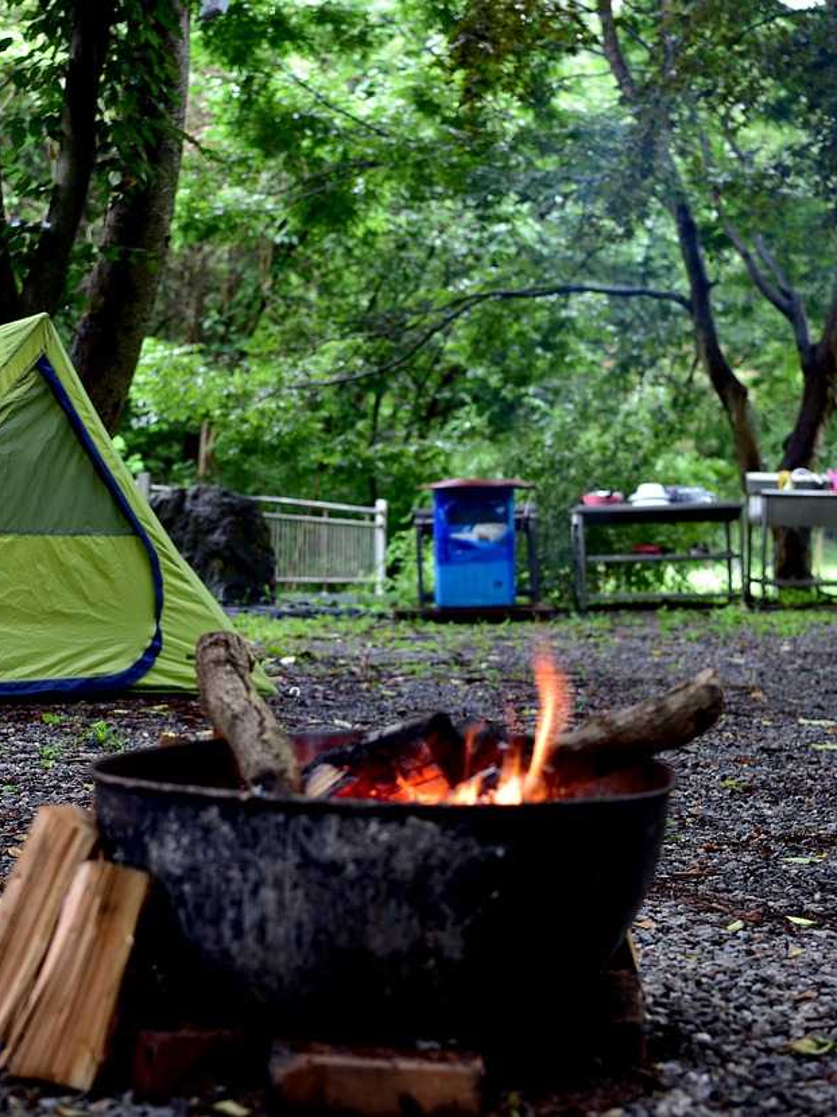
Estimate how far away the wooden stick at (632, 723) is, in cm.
254.5
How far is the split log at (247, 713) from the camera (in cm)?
253.5
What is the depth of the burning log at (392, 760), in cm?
248.2
